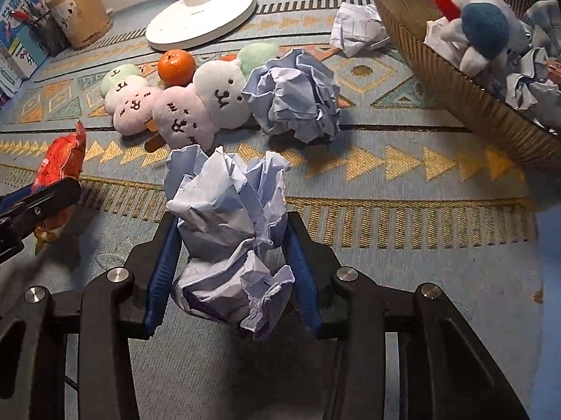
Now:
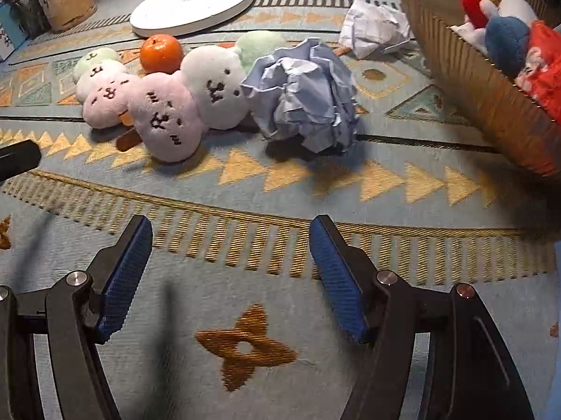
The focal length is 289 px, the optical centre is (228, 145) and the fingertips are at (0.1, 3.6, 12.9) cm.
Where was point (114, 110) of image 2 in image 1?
[140, 119]
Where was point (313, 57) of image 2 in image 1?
[298, 64]
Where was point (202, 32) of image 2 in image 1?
[212, 42]
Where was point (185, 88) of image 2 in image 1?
[198, 97]
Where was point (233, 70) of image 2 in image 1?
[235, 80]
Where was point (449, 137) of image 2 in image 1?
[428, 121]
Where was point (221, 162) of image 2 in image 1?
[231, 156]
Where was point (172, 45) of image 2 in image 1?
[185, 59]
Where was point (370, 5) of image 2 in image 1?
[358, 6]
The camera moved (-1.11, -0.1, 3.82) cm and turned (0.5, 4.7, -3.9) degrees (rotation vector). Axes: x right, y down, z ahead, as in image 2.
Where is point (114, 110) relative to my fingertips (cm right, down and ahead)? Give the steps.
Match in image 1: (140, 119)
Lens distortion: small
With the camera's turn undone = (140, 119) rotated by (-0.5, -4.7, 3.9) degrees = (115, 114)
Shift in y = 114 - 110 = 4 px, too small to triangulate
Depth by eye ≈ 19.8 cm
Right of the camera ≈ -8.3 cm
Down from the camera ≈ -2.6 cm
From the fingertips = (right, down, depth) - fingertips = (-8.3, -2.6, 19.8) - (0.1, 3.6, 12.9) = (-8.4, -6.2, 6.9) cm
Between the fingers? no
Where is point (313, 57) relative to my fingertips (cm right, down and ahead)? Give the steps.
Match in image 1: (298, 64)
Lens distortion: small
With the camera's turn undone = (298, 64) rotated by (-0.5, -4.7, 3.9) degrees = (278, 72)
Shift in x = 278 - 313 = -35 px
Pixels from centre = 278 - 228 = 50 px
Depth = (focal length × move right - pixels from centre × move ahead) / shift = (289 × (-1.11) - 50 × 3.82) / (-35) = (-320.79 - 191) / (-35) = -511.79 / (-35) = 14.6 cm
Right of the camera ≈ 4.6 cm
Down from the camera ≈ -4.8 cm
From the fingertips = (right, down, depth) - fingertips = (4.6, -4.8, 14.6) - (0.1, 3.6, 12.9) = (4.5, -8.4, 1.7) cm
Between the fingers? no
